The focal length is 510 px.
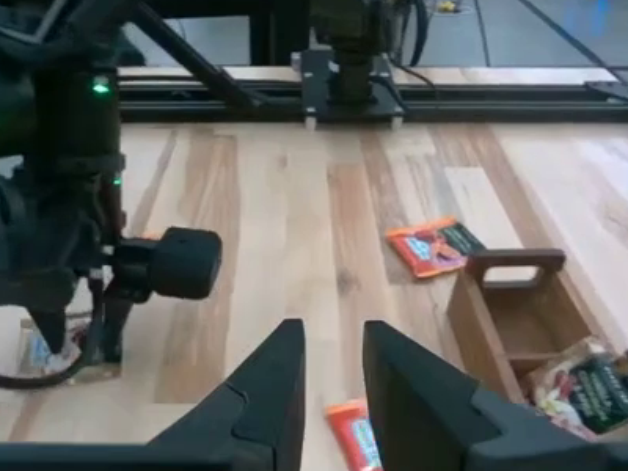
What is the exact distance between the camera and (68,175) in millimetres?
277

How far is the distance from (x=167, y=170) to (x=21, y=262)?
308 mm

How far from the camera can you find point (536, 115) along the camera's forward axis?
662 millimetres

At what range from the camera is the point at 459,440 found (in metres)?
0.06

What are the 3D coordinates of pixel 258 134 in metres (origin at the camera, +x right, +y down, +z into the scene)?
(-0.069, -0.124, 0.624)

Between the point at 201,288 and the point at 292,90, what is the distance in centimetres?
42.1

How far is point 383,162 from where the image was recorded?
581 millimetres

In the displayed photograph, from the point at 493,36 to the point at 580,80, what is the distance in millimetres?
2956

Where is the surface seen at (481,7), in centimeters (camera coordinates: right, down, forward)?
(123.8, -169.8, 389.2)

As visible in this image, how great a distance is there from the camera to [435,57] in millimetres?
3085

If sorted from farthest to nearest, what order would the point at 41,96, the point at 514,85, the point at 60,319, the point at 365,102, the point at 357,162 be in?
the point at 514,85 → the point at 365,102 → the point at 357,162 → the point at 60,319 → the point at 41,96

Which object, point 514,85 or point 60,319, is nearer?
point 60,319

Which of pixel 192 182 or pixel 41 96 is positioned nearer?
pixel 41 96

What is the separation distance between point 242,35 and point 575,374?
93.4cm

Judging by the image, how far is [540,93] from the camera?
69.9 centimetres

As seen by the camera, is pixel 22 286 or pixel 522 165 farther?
pixel 522 165

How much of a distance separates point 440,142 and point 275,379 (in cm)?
58.1

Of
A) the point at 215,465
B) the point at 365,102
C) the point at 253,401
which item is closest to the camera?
the point at 215,465

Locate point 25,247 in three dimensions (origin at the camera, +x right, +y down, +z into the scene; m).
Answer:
(-0.156, 0.006, 0.265)

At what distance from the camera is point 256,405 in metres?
0.07

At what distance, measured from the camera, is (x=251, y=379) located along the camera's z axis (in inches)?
2.96

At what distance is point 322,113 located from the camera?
0.63m

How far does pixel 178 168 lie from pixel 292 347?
50.3 cm
